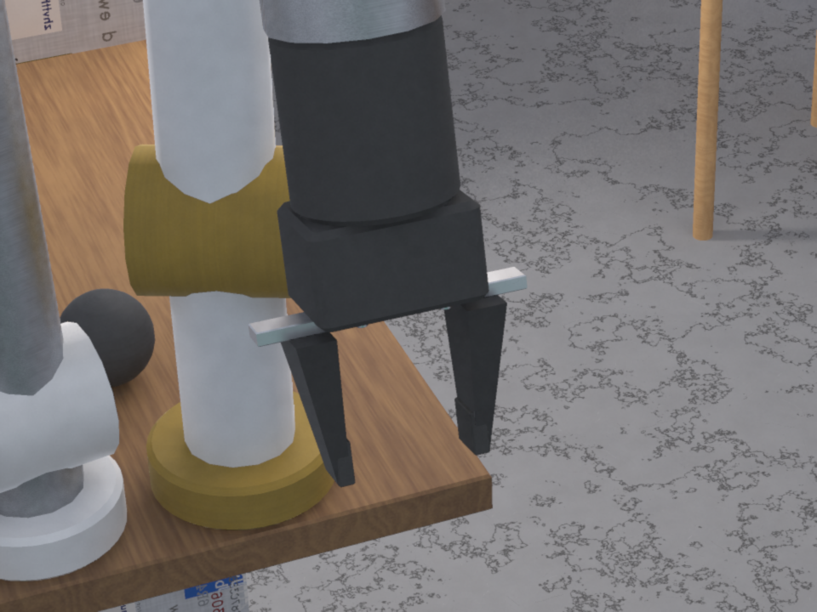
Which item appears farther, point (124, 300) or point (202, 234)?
point (124, 300)

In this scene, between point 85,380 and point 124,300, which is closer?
point 85,380

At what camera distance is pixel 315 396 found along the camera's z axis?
0.896m

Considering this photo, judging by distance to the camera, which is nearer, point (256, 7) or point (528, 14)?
point (256, 7)

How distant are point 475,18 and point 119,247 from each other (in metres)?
2.086

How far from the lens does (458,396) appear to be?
94.1 centimetres

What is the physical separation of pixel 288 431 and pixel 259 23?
291mm

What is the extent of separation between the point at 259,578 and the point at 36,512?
1163mm

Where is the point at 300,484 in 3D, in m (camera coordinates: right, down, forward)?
(-0.070, 0.116, 1.502)

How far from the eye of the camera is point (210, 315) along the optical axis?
144.5 cm

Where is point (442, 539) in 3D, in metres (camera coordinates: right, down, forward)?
(0.039, 0.269, 2.664)

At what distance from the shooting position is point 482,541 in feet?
8.724

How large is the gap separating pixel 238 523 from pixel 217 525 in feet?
0.047

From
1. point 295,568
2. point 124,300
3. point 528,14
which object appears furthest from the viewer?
point 528,14

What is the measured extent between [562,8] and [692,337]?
39.79 inches

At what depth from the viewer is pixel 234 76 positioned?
53.94 inches

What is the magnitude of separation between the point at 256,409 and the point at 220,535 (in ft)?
0.288

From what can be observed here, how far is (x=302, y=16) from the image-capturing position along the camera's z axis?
2.758 ft

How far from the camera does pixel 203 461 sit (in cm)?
151.4

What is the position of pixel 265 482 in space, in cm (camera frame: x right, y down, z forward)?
(-9.2, 11.4, 149.2)

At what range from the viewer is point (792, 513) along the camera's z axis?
2.682 m

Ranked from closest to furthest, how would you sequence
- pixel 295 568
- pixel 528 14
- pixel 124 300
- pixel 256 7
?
1. pixel 256 7
2. pixel 124 300
3. pixel 295 568
4. pixel 528 14

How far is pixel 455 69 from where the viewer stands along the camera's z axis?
3.674 m
